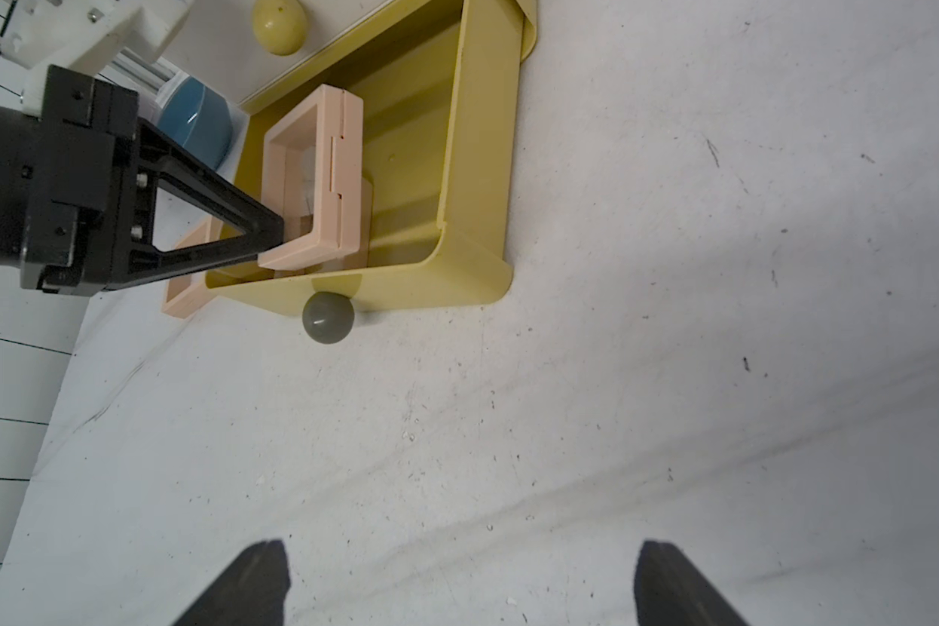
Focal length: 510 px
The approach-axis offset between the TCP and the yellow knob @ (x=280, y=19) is 222 mm.
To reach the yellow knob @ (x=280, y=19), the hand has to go left.
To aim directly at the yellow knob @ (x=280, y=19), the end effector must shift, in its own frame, up.
